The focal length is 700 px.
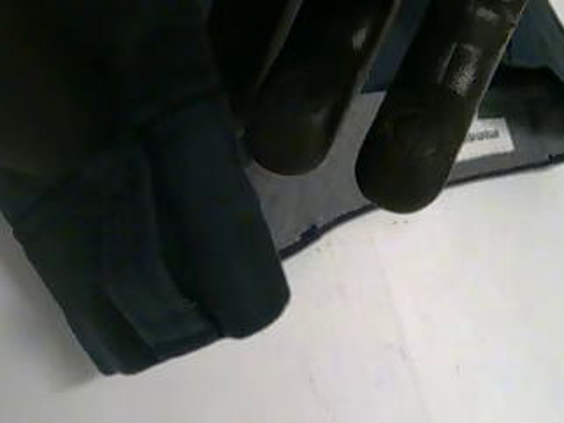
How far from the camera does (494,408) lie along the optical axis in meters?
0.288

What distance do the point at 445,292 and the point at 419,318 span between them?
24 mm

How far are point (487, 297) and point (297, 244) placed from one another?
11.9 cm

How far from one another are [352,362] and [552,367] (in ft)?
0.477

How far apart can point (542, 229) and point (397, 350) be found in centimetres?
15.2

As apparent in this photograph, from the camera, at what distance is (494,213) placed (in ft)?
1.086

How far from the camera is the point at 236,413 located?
0.619 feet

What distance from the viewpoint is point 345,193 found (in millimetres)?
242

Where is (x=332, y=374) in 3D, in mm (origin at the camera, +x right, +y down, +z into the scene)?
(15, 51, 221)

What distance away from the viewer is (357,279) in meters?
0.243

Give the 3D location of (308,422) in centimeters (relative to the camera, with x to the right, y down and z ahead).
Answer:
(0.7, 6.2, 20.8)

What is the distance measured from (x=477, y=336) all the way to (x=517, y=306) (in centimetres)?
4.3

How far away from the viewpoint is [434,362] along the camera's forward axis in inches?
10.41

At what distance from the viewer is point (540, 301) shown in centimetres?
34.2

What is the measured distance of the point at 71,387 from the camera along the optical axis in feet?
0.506

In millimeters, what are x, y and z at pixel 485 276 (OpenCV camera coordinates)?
(86, 28, 310)

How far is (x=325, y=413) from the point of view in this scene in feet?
0.705
